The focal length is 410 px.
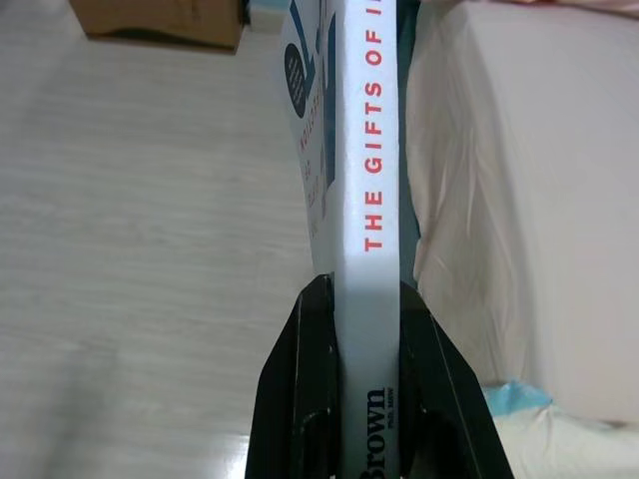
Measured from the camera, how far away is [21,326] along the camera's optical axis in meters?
0.80

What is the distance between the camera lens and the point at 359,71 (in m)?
0.08

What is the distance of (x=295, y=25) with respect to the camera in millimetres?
138

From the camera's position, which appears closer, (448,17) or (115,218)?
(448,17)

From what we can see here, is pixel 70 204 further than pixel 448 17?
Yes

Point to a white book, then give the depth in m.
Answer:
(366,180), 0.078 m

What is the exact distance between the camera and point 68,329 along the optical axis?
798 mm

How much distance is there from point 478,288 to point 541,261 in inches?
2.99

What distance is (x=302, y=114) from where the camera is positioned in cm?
14.7

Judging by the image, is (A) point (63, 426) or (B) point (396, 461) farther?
(A) point (63, 426)

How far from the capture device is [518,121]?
0.51 metres

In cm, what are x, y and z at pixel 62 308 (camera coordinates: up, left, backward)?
(-15.5, 52.2, -80.8)

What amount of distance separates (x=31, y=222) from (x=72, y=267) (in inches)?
5.80

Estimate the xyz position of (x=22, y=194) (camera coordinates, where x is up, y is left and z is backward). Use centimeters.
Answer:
(8.5, 66.1, -88.6)

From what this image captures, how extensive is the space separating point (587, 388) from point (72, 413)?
33.45 inches

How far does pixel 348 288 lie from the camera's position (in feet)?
0.24

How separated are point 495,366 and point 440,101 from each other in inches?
17.19

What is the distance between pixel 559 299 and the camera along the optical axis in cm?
38.6
